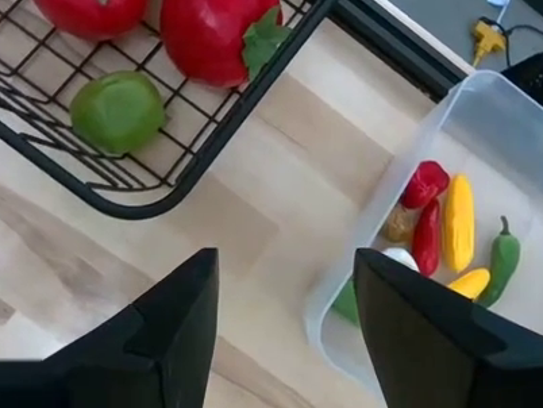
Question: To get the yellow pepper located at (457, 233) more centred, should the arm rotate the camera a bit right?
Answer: yes

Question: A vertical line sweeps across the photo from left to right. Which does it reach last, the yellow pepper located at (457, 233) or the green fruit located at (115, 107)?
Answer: the yellow pepper

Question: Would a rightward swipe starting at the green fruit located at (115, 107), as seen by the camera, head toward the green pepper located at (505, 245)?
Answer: yes

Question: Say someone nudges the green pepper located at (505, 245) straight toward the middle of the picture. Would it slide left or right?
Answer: left

